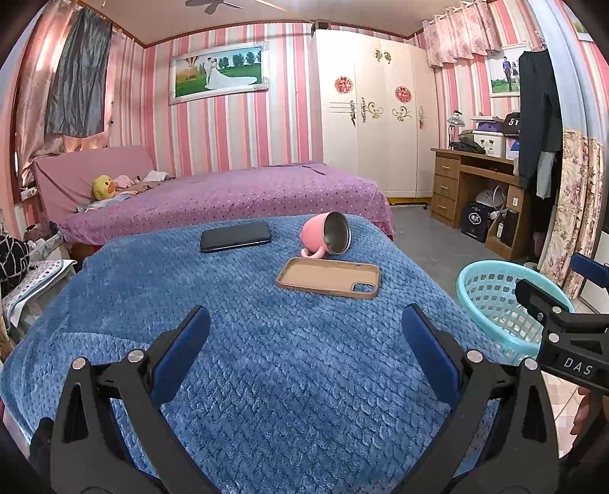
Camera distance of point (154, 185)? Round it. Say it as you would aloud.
two hundred centimetres

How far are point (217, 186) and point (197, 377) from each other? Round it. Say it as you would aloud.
one hundred forty-one centimetres

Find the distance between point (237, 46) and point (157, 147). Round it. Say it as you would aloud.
one hundred seventy-two centimetres

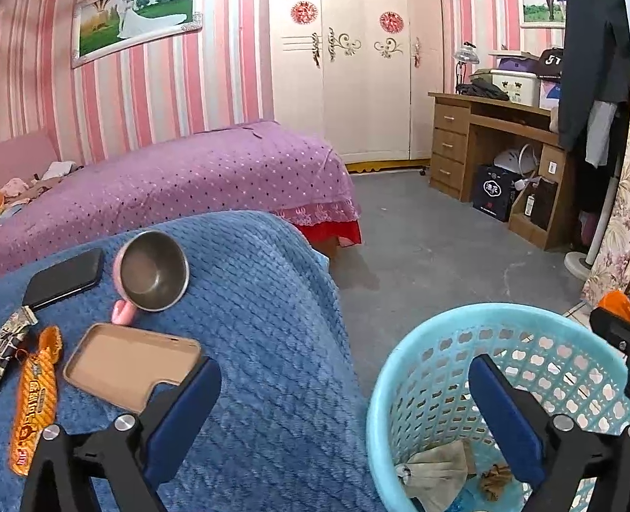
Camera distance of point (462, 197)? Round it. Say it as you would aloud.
one hundred eighty-six centimetres

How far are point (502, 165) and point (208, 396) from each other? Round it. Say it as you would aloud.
two hundred five centimetres

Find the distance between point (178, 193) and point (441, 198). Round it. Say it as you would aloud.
one hundred sixty-six centimetres

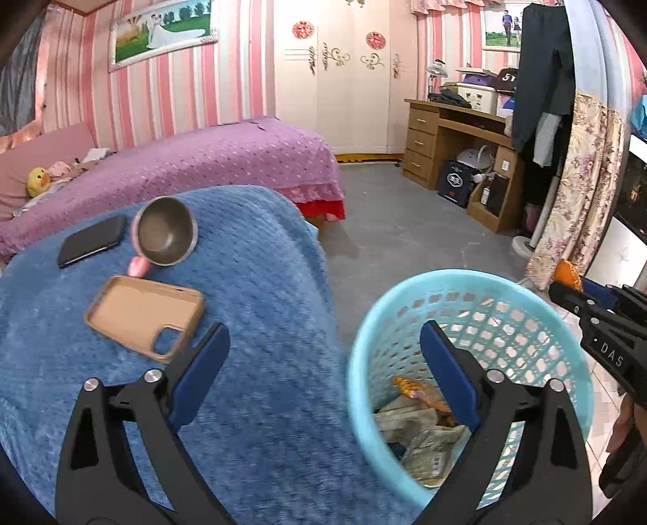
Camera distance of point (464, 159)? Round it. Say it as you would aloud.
one hundred sixty centimetres

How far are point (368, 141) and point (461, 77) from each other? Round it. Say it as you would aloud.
one hundred twenty-one centimetres

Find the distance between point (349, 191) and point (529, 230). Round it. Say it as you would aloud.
one hundred thirty-three centimetres

